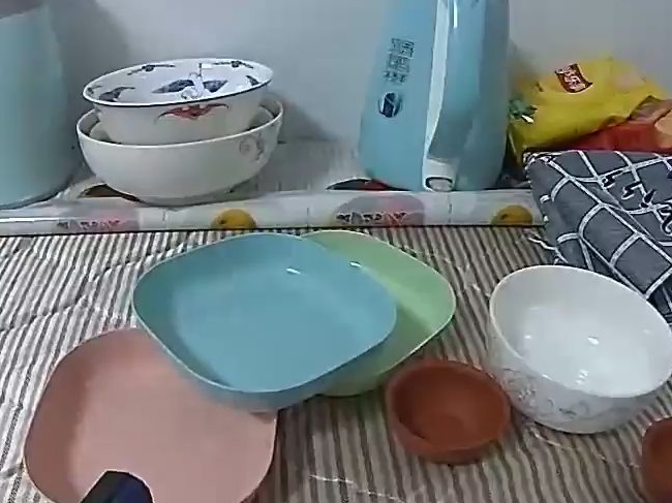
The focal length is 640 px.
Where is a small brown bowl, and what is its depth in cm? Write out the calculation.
Position in the image: (451, 411)
Endpoints: (387, 392), (503, 431)
Apparent size = √((503 - 387)² + (431 - 392)²) = 122 px
Physical size ≈ 7.1 cm
Depth = focal length × physical size / apparent size = 640 × 7.1 / 122 = 37.2 cm
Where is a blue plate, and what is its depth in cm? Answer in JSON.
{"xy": [255, 318], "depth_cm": 39.0}
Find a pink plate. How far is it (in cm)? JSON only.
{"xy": [118, 407], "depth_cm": 35.3}
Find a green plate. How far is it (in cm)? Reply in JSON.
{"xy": [422, 294], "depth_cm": 45.9}
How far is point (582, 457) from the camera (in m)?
0.37
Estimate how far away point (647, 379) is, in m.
0.38
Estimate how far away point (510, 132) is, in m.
0.63
